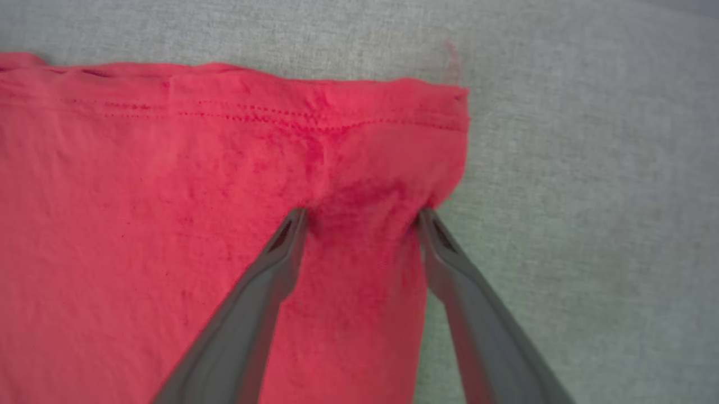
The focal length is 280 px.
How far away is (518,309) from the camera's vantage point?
109mm

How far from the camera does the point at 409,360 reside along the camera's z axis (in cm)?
11.3

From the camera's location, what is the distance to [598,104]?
0.346 ft

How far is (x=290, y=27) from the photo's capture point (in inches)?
4.53

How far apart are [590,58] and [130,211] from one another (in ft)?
0.677

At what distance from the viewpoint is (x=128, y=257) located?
117 millimetres

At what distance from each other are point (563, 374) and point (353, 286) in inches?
3.80

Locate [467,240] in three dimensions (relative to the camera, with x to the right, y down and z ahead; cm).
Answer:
(4.4, 1.7, 11.0)

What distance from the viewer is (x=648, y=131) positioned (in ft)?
0.342

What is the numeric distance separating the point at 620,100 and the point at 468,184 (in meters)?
0.070

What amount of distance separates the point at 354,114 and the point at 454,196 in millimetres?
53

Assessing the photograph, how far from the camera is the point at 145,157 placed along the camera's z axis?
118mm

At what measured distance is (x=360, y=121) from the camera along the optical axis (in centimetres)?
11.1

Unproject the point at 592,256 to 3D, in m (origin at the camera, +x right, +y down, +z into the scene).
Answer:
(0.095, 0.023, 0.106)

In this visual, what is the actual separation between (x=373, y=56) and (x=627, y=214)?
0.397 ft

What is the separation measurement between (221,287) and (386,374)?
0.079m

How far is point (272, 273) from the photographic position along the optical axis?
76 millimetres

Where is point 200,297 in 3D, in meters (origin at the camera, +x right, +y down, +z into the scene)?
(-0.066, 0.042, 0.114)
